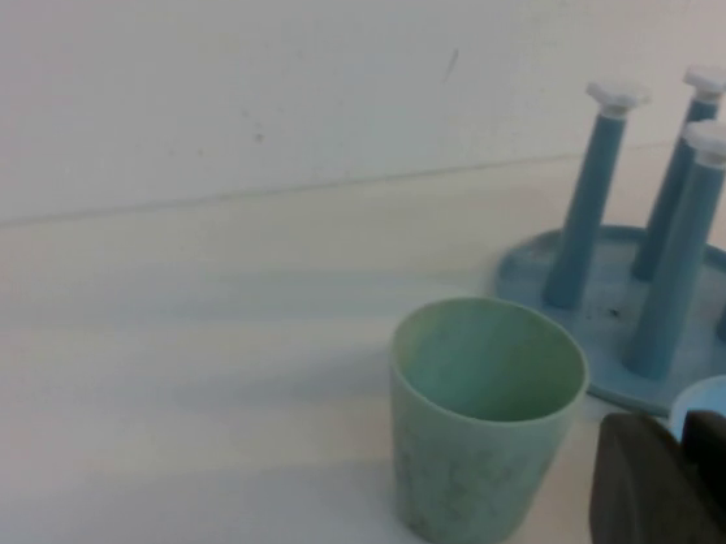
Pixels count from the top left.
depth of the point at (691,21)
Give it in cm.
Around 63.1 cm.
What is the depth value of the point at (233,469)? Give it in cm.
Around 36.8 cm.
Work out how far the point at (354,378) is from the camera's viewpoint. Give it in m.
Around 0.424 m.
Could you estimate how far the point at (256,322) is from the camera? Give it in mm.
Around 462 mm.
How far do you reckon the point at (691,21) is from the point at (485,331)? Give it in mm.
Around 424 mm.
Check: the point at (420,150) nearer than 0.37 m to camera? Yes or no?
No.
